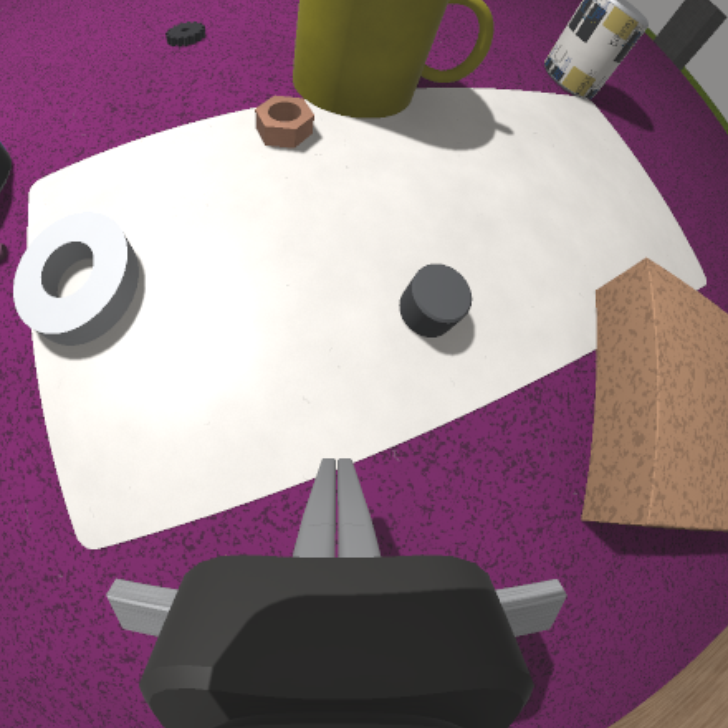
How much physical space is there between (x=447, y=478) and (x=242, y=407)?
0.104m

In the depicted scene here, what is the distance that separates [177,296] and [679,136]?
2.096 ft

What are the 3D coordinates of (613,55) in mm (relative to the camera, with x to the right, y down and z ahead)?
(249, -295, 252)

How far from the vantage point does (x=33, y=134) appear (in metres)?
0.188

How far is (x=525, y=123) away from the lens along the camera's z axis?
0.276 meters

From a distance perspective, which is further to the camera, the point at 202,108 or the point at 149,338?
the point at 202,108

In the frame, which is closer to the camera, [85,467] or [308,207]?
[85,467]

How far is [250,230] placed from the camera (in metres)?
0.199

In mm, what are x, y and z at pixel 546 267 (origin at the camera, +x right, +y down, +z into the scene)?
(118, -62, 234)

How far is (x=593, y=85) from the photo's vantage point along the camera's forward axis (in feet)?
0.966

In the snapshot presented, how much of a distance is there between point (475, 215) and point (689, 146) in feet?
1.544

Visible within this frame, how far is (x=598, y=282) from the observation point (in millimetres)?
242

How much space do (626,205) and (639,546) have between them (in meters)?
0.270

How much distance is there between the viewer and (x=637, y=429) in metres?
0.174

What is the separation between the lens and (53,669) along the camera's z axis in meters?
0.117

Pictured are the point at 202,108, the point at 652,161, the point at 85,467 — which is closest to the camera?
the point at 85,467

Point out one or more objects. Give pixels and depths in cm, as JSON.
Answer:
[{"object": "box", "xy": [679, 411], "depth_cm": 16.6}, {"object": "cylinder", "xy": [435, 300], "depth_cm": 18.2}, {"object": "mug", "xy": [374, 22], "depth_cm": 16.3}]

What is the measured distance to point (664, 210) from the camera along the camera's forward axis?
0.295 meters
